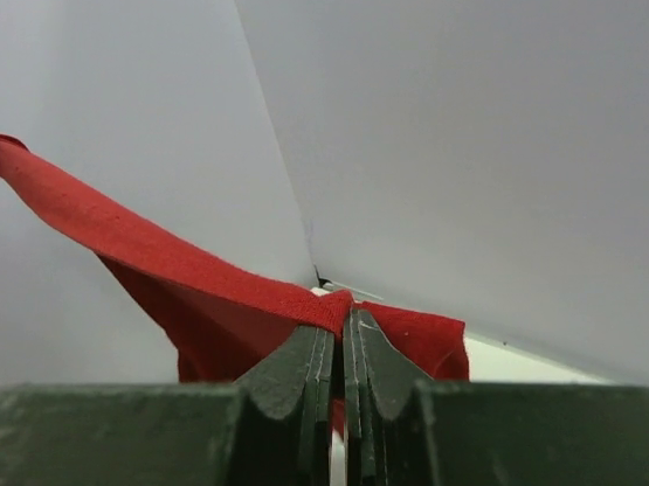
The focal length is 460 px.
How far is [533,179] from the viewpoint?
27.54 inches

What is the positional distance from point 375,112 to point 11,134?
1.941 ft

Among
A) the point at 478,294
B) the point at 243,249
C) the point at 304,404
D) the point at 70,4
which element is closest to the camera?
the point at 304,404

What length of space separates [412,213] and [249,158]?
1.268 feet

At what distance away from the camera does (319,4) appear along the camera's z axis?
2.572ft

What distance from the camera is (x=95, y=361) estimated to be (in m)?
0.892

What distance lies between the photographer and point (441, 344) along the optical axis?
0.232 meters

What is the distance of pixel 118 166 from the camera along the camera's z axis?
33.06 inches

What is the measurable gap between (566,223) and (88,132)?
802 mm

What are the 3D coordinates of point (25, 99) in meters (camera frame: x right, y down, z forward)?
(-0.461, -0.221, 0.715)

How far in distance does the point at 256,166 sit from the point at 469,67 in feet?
1.775

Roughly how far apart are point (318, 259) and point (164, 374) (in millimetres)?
467

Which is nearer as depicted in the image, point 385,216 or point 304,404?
point 304,404

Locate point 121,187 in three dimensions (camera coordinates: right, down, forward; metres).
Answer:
(-0.372, -0.102, 0.852)

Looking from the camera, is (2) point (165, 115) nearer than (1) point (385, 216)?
Yes

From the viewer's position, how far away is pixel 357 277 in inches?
45.71

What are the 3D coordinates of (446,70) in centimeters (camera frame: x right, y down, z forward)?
(18.8, -26.6, 69.8)

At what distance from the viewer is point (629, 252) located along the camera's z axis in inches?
25.98

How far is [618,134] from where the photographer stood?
58.6 cm

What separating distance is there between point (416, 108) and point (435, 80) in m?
0.064

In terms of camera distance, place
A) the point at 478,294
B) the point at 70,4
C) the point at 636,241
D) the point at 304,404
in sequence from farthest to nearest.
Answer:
the point at 478,294 → the point at 70,4 → the point at 636,241 → the point at 304,404

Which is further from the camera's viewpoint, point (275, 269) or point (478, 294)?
point (275, 269)

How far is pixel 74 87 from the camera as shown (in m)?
0.759
